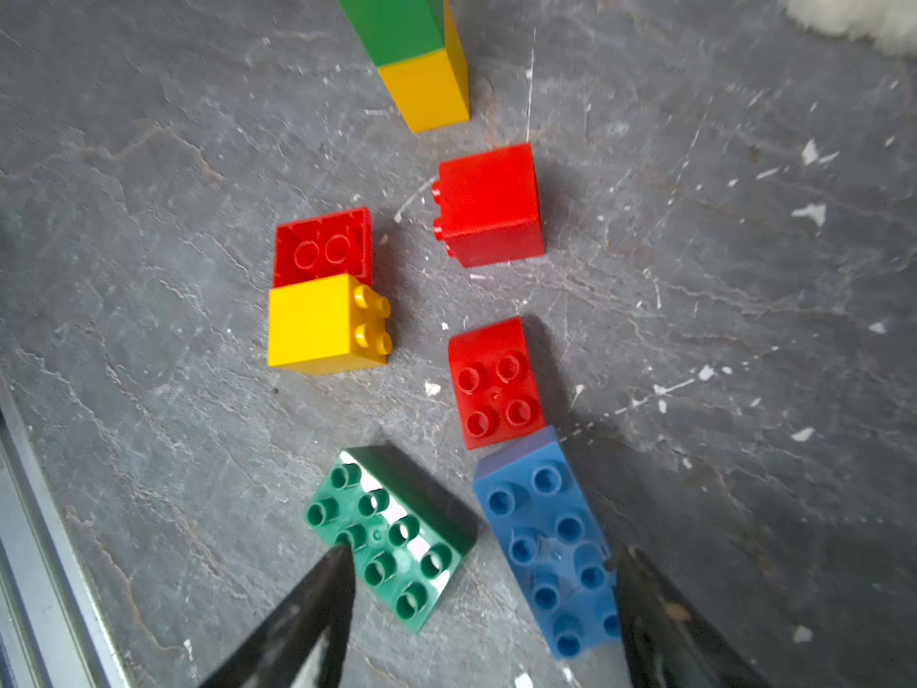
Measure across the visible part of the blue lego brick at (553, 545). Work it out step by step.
Real size ≈ 3.1 cm
Edge pixels: (511, 566), (597, 525)
Apparent size = √((597 − 511)² + (566 − 525)²) = 95 px
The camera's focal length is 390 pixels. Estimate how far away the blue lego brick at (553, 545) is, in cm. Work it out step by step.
Depth = focal length × real size / apparent size = 390 × 3.1 / 95 = 12.7 cm
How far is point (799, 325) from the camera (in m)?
0.14
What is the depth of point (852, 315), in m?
0.14
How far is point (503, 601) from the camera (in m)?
0.15
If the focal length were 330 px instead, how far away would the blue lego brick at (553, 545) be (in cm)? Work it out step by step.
Depth = focal length × real size / apparent size = 330 × 3.1 / 95 = 10.8 cm
